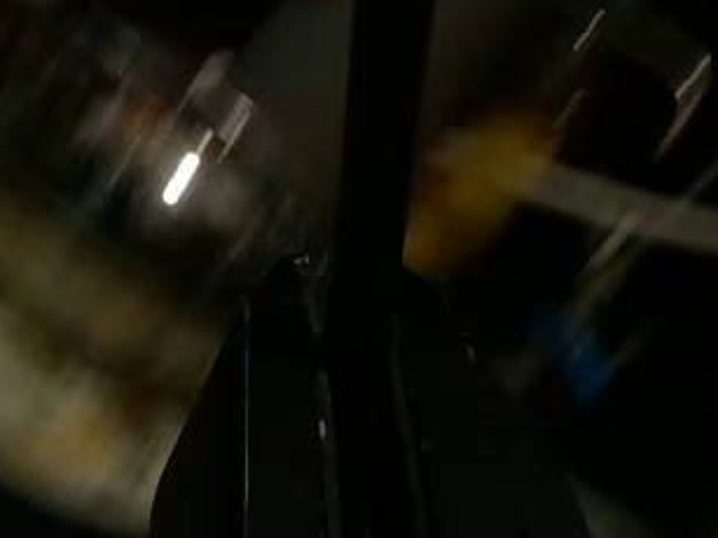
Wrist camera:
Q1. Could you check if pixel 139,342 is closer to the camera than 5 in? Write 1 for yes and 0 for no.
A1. 0

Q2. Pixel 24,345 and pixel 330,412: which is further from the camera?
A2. pixel 24,345

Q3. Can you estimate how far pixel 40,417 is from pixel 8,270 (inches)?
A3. about 2 in

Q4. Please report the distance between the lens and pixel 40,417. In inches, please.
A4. about 11 in

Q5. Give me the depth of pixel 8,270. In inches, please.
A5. about 12 in

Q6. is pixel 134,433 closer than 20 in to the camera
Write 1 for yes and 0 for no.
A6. 1

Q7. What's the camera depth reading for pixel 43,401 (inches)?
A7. about 11 in

